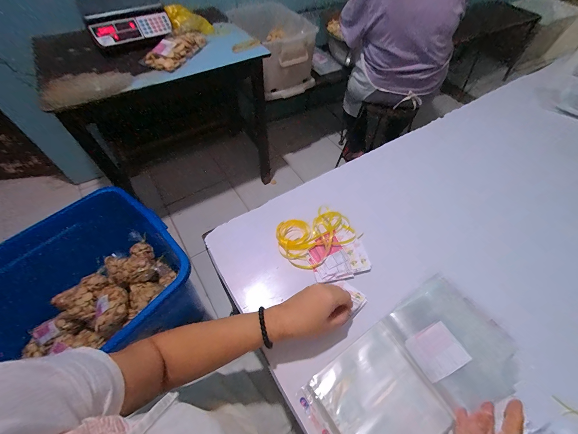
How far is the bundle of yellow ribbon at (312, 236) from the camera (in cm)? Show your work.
Opposite edges: (282, 256), (342, 214)
Real size: about 15.5 cm
Apparent size = sqrt((342 - 282)^2 + (256 - 214)^2) = 73 px
Focal length: about 260 px
Depth = focal length * real size / apparent size = 260 * 15.5 / 73 = 55.2 cm
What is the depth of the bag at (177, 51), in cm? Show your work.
Opposite edges: (152, 68), (197, 32)
Real size: about 22.2 cm
Apparent size = sqrt((197 - 152)^2 + (68 - 32)^2) = 58 px
Depth = focal length * real size / apparent size = 260 * 22.2 / 58 = 99.5 cm
